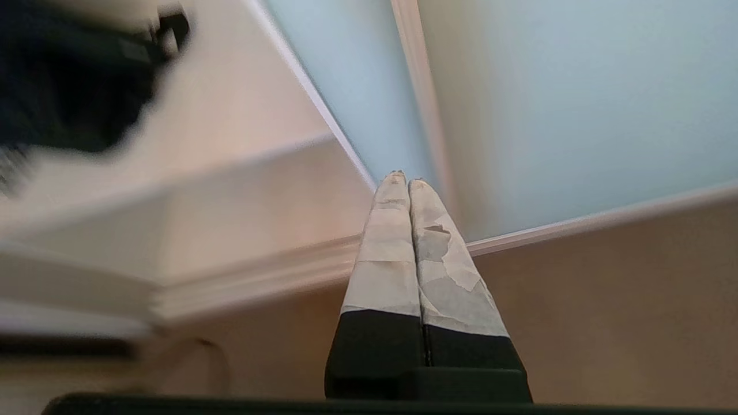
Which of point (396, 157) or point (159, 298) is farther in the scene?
point (159, 298)

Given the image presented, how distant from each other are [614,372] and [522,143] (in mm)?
641

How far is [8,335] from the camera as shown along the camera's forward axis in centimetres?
83.3

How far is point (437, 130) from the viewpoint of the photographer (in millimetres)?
472

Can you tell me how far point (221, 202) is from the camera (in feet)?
3.82

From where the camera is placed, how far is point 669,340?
2.731 ft

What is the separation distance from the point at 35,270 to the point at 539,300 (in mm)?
1154

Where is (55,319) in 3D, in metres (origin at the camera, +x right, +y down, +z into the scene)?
(-0.722, 0.254, 0.832)

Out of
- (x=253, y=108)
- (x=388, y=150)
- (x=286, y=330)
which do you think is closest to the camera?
(x=388, y=150)

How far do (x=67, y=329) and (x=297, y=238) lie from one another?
59.5cm

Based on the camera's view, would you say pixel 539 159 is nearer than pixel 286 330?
Yes

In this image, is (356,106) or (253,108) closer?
(356,106)

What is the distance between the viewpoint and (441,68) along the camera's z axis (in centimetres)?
38.8

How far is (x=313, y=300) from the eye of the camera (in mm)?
1050

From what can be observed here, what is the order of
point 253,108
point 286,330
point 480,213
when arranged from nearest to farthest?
point 253,108, point 480,213, point 286,330

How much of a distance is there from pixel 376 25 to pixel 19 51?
612mm

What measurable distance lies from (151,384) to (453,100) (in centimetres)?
115.4

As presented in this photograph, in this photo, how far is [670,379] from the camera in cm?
80.6

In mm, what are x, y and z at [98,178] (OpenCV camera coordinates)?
(-500, -53, 666)

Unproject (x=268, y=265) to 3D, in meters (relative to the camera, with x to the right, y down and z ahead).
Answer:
(-0.293, 0.162, 1.044)

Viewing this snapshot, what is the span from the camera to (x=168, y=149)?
0.64m

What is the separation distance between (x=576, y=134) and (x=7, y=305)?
1.09 metres

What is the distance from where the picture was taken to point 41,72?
59.5 centimetres
